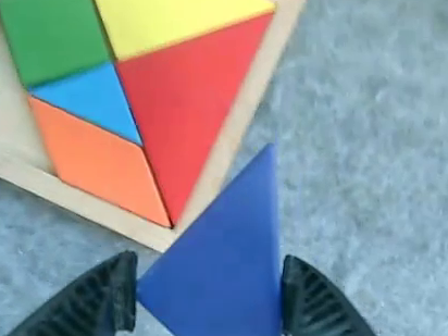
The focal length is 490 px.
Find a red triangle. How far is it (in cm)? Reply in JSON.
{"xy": [182, 87], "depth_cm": 19.6}
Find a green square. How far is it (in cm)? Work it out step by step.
Location: (51, 24)
Endpoints: (9, 43), (97, 16)
Size in pixels = √((97 - 9)² + (43 - 16)²) = 92 px
Actual size ≈ 3.5 cm
Depth = focal length × actual size / size in pixels = 490 × 3.5 / 92 = 18.6 cm
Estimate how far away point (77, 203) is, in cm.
19.4
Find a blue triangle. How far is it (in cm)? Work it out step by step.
Location: (210, 288)
Endpoints: (138, 291), (279, 287)
Size in pixels = √((279 - 138)² + (291 - 287)²) = 141 px
Actual size ≈ 3.3 cm
Depth = focal length × actual size / size in pixels = 490 × 3.3 / 141 = 11.5 cm
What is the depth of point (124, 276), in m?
0.11
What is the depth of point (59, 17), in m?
0.19
